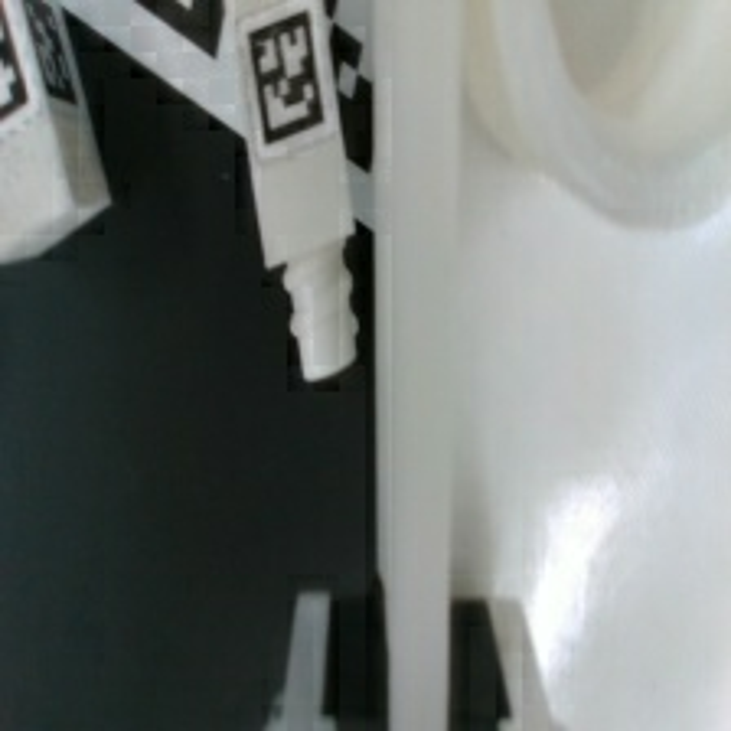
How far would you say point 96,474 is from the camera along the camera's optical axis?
20.4 cm

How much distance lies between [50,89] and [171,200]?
1.69 inches

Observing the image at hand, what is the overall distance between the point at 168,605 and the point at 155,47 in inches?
4.82

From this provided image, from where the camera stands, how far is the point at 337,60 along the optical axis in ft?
0.64

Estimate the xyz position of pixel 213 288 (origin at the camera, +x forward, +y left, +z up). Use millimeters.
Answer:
(200, 61, 15)

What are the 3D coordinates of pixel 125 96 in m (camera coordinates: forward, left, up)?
(0.191, 0.091, 0.055)

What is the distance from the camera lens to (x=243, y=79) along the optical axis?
0.17 meters

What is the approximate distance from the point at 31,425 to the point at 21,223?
0.06m

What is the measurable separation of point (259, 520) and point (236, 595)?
0.067ft

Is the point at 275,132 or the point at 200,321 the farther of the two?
the point at 200,321

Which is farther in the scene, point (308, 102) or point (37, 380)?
point (37, 380)

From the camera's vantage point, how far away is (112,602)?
209 mm

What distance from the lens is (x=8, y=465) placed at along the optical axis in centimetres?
20.1

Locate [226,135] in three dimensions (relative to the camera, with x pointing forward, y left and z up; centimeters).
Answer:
(19.5, 5.4, 4.8)

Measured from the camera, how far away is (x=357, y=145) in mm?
197

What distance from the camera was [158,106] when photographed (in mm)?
192

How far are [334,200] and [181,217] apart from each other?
6.6 centimetres

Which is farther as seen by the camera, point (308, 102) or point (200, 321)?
point (200, 321)

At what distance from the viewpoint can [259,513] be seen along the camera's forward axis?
20.9 cm

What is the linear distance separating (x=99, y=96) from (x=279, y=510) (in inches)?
4.36

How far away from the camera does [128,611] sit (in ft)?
0.69
